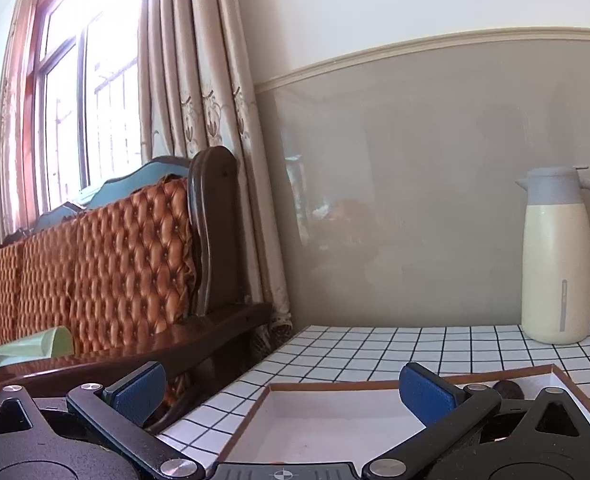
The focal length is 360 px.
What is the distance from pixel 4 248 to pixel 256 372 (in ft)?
4.848

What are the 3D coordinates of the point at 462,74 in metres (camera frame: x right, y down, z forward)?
(0.325, -0.331, 0.586)

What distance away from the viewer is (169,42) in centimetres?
78.2

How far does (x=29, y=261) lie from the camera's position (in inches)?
41.67

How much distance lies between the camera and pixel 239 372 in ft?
2.133

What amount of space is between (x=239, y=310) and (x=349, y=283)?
0.235 m

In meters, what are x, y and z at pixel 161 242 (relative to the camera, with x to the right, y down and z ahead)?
(-0.270, 0.002, 0.688)

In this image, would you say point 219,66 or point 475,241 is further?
point 219,66

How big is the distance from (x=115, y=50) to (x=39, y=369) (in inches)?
55.65

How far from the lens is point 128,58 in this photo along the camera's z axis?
1203 mm

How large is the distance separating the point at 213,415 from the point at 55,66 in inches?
81.69

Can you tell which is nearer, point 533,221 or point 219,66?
point 533,221

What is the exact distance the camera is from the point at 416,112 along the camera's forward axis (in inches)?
25.14

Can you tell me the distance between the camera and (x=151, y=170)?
798mm

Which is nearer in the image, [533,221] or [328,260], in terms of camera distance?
[533,221]

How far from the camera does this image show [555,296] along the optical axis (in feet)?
1.391

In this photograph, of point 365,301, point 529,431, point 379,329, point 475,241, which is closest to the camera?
point 529,431

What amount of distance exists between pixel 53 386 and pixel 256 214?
539mm

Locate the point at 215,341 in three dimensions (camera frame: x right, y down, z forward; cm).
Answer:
(-13.0, 16.4, 55.8)

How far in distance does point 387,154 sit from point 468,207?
0.187 m

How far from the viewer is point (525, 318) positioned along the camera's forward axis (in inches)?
19.15

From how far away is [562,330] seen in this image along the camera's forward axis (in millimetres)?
417

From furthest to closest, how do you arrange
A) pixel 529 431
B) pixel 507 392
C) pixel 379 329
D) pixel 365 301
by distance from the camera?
pixel 365 301, pixel 379 329, pixel 507 392, pixel 529 431
